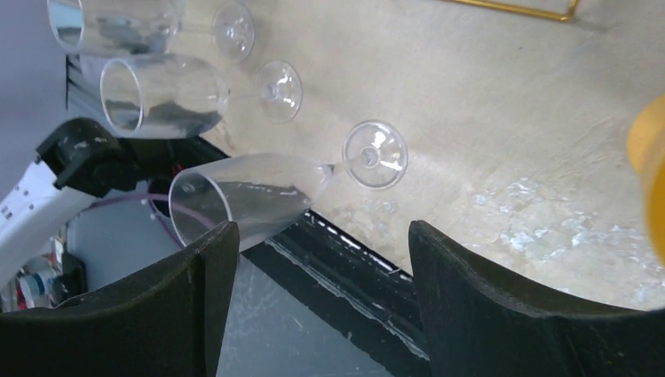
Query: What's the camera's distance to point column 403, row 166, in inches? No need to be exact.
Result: 14 in
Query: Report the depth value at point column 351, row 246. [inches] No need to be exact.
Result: 16 in
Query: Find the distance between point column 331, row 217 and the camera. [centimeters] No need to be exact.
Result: 42 cm
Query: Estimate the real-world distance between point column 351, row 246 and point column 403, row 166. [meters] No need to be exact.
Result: 0.11 m
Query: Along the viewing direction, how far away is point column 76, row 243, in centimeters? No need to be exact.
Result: 81 cm
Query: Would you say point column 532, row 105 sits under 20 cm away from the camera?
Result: no
